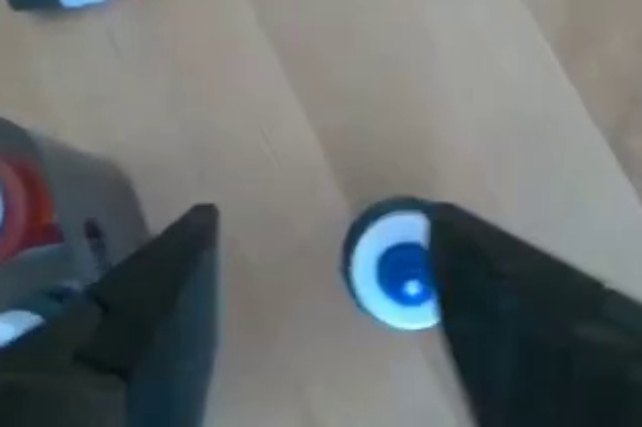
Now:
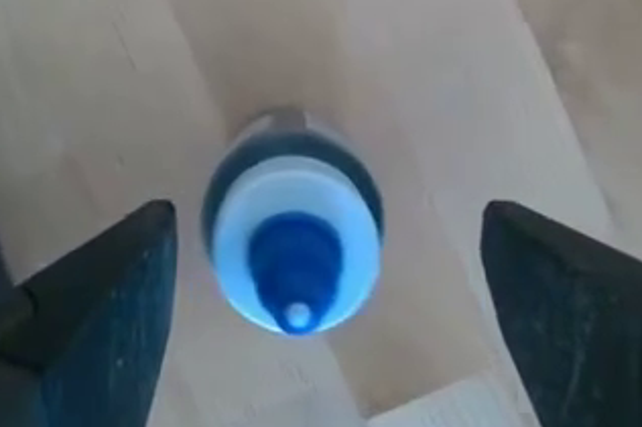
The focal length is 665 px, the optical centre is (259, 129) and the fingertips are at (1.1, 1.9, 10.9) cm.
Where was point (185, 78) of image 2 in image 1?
[318, 169]
